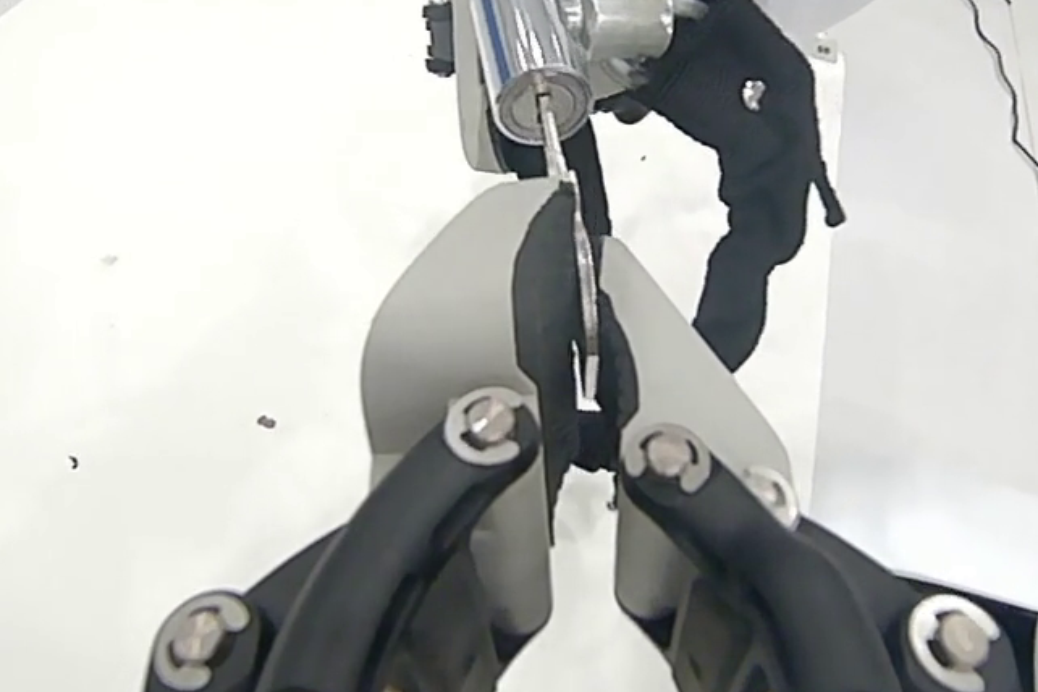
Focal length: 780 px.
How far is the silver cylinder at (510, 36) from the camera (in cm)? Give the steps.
Real size ≈ 1.8 cm
Edge pixels: (477, 47), (564, 20)
Apparent size = √((564 − 477)² + (47 − 20)²) = 91 px
Depth = focal length × real size ÷ apparent size = 780 × 1.8 ÷ 91 = 15.4 cm
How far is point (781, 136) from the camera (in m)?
0.173
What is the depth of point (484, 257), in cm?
11.4
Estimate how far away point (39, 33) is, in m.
0.511
